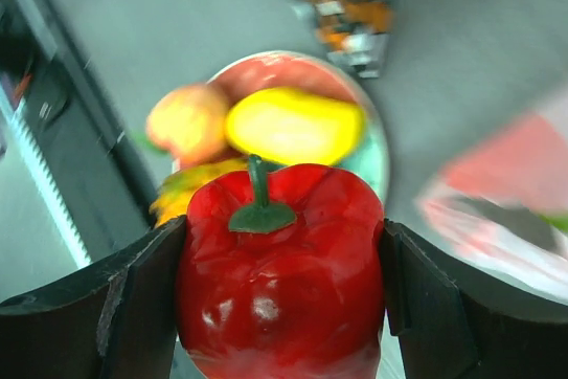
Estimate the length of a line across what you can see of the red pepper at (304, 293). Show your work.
Physical size ≈ 6.0 cm
Edges: (177, 281), (383, 301)
Size in pixels = √((383 - 177)² + (301 - 281)²) = 207 px
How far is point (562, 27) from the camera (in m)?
0.309
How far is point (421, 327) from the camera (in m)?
0.110
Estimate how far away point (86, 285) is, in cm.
8.5
